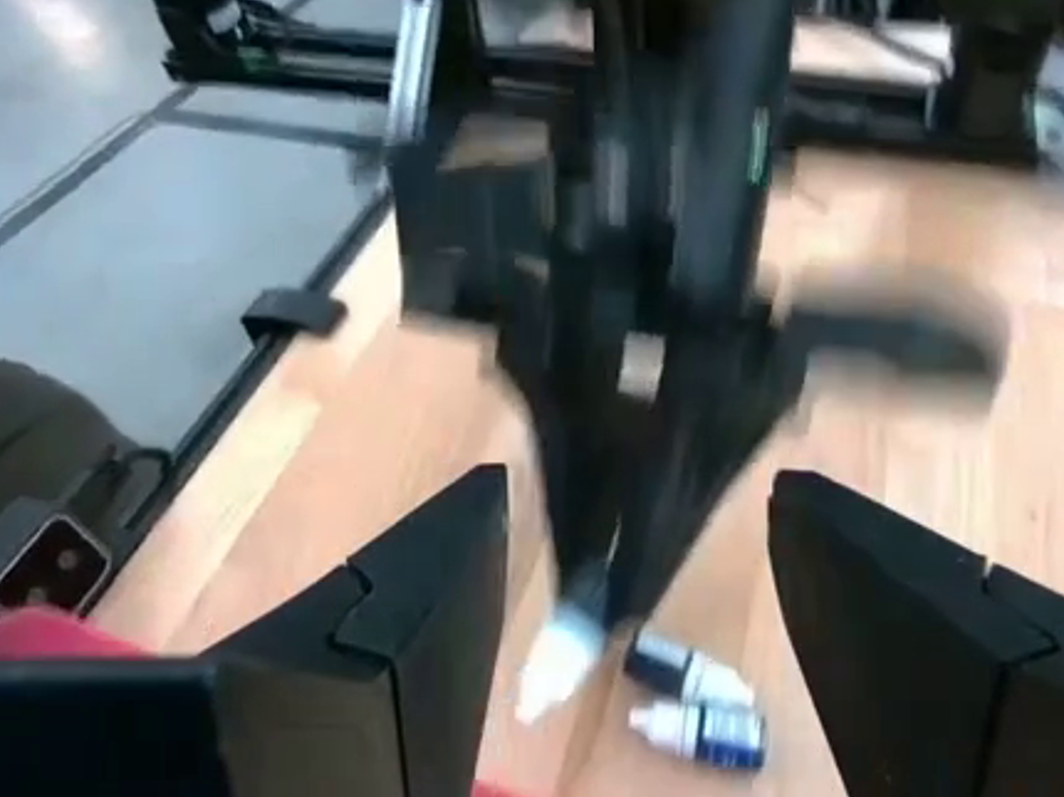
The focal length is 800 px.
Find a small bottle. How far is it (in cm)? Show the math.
Location: (706, 733)
Edge pixels: (633, 727), (763, 741)
Span in pixels = √((763 − 633)² + (741 − 727)²) = 131 px
Real span ≈ 4.6 cm
Depth = focal length × real span / span in pixels = 800 × 4.6 / 131 = 28.1 cm
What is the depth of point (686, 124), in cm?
20.2
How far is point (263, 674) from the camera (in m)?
0.039
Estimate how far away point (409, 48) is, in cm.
54.3
